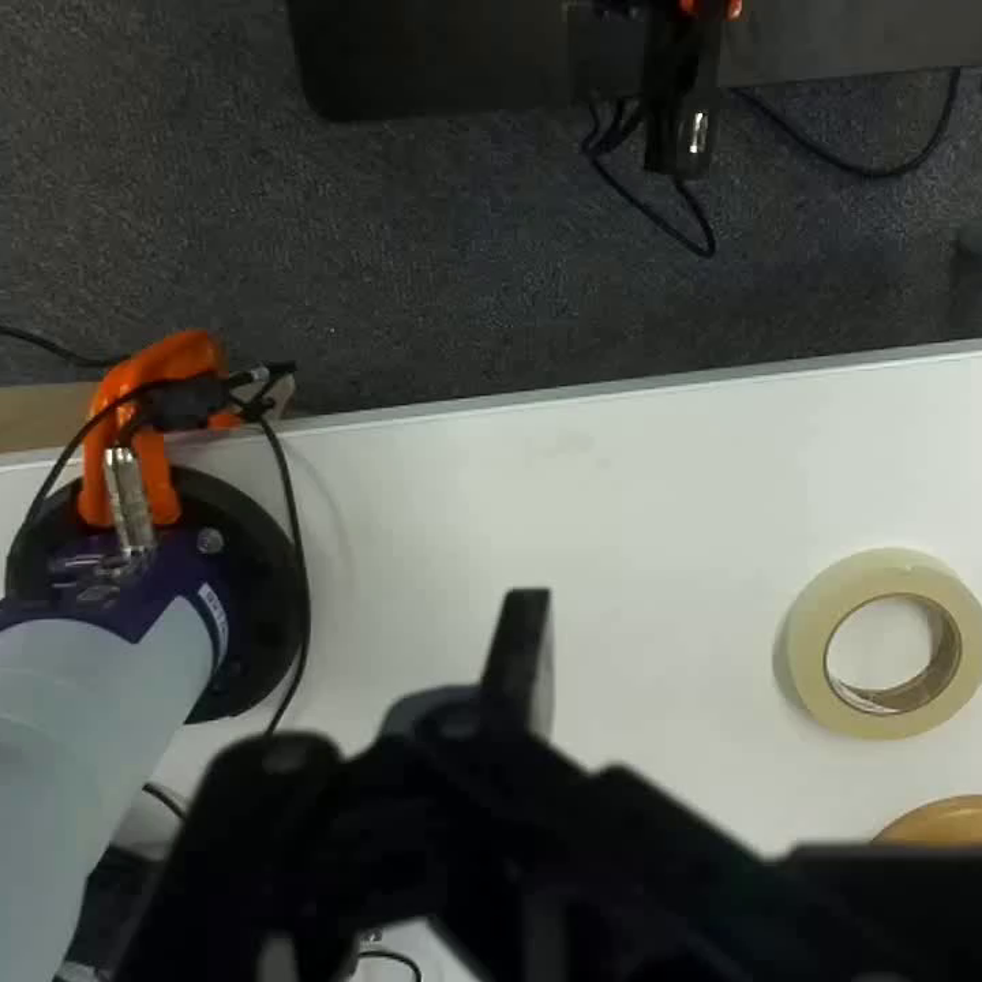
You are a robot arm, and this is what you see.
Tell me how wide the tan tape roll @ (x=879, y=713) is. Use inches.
4.6
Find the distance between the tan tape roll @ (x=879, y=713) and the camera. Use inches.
23.5
